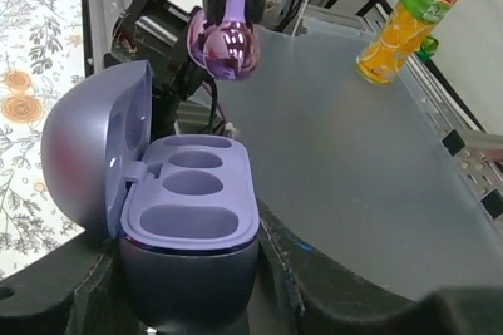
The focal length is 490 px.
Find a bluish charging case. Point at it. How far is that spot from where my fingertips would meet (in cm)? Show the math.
Where the fingertips would meet: at (193, 203), depth ≈ 14.9 cm
Bluish charging case: at (176, 196), depth ≈ 9.9 cm
Ahead = object depth - fingertip depth = 9.9 - 14.9 = -5.0 cm
Right of the fingertips ≈ -0.3 cm
Down from the fingertips ≈ -0.7 cm
Distance = √(ahead² + right² + down²) = √((-5.0)² + (-0.3)² + (-0.7)²) = 5.1 cm
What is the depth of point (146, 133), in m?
0.124
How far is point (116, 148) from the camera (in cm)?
9.9
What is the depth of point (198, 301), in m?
0.088
